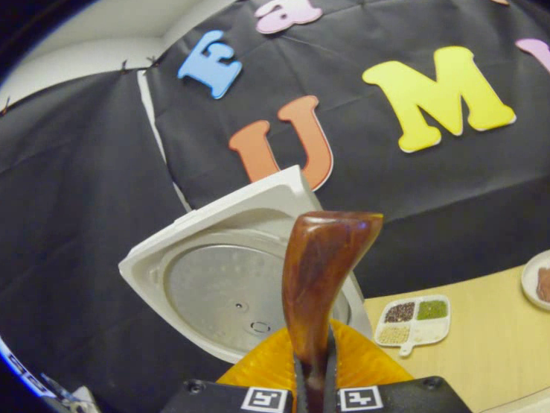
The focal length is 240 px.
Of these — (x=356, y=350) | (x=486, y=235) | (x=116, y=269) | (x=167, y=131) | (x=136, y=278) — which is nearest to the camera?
(x=356, y=350)

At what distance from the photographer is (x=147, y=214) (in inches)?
28.62

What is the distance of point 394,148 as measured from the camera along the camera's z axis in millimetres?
522

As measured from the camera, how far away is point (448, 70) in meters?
0.396

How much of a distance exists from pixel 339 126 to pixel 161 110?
2.392 feet

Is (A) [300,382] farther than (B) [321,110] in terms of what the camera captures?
No

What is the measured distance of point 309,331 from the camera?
0.085 m

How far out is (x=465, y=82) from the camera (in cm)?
38.0

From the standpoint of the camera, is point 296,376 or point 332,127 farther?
point 332,127

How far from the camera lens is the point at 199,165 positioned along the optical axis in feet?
2.590

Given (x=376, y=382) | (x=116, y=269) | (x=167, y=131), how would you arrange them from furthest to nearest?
(x=167, y=131) > (x=116, y=269) > (x=376, y=382)

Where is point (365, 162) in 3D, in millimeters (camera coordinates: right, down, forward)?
(223, -128, 561)

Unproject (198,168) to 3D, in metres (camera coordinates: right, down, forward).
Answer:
(-0.267, -0.150, 0.792)

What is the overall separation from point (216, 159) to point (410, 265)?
2.267ft

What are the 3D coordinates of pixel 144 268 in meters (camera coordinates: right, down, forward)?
(-0.116, 0.056, 0.181)

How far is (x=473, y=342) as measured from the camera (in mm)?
245

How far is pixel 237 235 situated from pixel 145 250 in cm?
8.6

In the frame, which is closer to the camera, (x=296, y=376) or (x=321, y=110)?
(x=296, y=376)

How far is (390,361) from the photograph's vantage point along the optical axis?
7.5cm

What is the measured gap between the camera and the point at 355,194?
585mm

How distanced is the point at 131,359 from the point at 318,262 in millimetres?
826

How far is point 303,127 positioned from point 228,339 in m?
0.594

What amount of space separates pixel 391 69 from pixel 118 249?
975mm
